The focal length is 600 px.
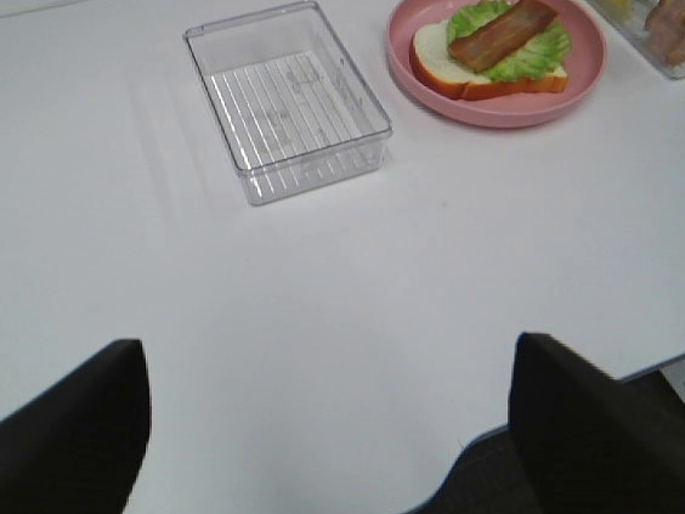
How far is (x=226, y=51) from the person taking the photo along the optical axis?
57.2 centimetres

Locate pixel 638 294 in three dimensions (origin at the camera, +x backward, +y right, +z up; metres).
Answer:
(-0.458, 0.220, -0.027)

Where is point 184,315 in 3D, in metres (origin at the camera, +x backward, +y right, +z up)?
(-0.440, -0.116, -0.042)

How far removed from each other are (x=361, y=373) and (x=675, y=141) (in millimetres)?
364

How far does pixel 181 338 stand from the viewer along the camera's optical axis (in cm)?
43.0

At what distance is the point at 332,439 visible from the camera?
1.289ft

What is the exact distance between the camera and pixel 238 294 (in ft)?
1.475

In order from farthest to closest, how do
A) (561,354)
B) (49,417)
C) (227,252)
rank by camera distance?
(227,252), (561,354), (49,417)

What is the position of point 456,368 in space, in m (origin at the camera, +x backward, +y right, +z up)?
(-0.422, 0.078, -0.077)

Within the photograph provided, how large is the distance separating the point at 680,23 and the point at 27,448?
632 mm

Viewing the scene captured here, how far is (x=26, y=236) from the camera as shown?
0.475m

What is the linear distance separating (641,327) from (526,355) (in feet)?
1.232

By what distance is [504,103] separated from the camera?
0.560 meters

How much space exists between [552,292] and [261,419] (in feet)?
0.760

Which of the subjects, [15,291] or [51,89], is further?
[51,89]

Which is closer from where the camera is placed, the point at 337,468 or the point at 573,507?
the point at 573,507

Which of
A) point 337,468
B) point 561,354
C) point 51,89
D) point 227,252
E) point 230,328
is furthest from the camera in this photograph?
point 51,89

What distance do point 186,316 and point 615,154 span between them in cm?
39.1

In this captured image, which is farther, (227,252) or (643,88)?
(643,88)

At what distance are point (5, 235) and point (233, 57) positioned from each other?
0.262m

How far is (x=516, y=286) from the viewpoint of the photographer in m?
0.459

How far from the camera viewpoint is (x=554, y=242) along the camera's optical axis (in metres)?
0.482

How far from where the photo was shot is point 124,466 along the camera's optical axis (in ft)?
0.354
